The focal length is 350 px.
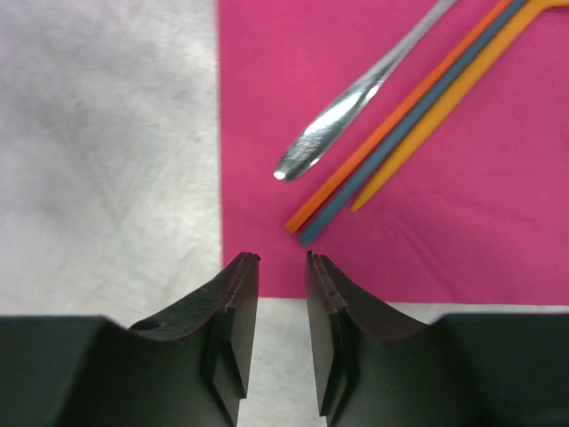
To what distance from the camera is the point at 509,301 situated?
0.19 m

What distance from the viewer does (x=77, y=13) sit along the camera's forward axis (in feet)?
0.61

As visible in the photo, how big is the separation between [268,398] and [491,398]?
209mm

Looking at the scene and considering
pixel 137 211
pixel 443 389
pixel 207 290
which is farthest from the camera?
pixel 137 211

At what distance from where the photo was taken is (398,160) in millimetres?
179

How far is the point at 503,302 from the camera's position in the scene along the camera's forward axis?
19.1 cm

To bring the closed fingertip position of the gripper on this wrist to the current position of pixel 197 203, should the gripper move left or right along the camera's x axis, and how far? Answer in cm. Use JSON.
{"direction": "left", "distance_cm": 4.5}

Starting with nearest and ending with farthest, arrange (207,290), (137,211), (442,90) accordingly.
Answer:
(207,290), (442,90), (137,211)

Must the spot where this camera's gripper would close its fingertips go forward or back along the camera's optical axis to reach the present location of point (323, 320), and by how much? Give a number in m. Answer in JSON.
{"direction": "back", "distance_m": 0.060}

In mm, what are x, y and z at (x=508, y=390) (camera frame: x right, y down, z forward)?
(19, 15, 29)

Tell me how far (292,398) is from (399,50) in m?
0.20

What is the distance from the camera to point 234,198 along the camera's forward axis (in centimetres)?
19.3

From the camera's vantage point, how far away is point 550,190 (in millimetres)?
180

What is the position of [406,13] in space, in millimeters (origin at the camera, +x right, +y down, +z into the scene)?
(62, -99, 173)

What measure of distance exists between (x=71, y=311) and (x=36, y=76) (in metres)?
0.14

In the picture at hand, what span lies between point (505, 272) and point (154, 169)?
0.20 meters

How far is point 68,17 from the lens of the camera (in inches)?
7.36

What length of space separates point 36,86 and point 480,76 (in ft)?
0.78

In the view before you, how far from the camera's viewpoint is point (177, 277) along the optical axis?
20.4cm

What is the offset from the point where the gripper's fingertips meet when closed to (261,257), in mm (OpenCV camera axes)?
(-9, 7, 48)

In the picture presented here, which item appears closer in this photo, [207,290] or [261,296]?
[207,290]

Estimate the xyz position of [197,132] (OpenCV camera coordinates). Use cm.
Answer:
(-4.6, -4.3, 19.1)

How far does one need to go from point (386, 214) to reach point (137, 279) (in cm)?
14.8

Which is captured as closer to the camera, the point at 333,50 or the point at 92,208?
the point at 333,50

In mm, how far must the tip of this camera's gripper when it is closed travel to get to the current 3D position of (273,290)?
56

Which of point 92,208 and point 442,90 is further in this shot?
point 92,208

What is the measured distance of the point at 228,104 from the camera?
186mm
